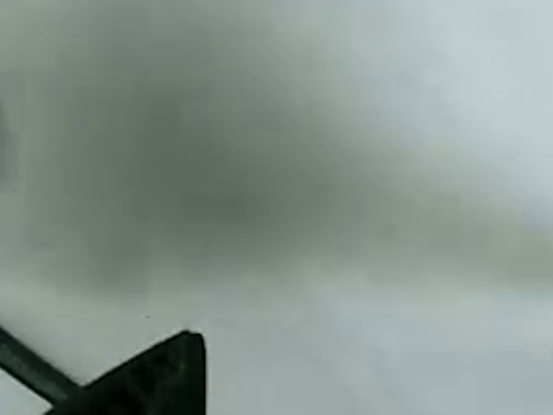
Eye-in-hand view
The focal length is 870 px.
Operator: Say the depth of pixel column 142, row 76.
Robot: 11.0 centimetres
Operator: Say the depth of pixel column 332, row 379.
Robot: 15.8 centimetres
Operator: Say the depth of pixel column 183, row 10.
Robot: 10.4 centimetres
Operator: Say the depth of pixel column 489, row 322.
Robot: 14.3 centimetres
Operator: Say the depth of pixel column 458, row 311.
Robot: 14.1 centimetres
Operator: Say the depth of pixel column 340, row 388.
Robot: 16.1 centimetres
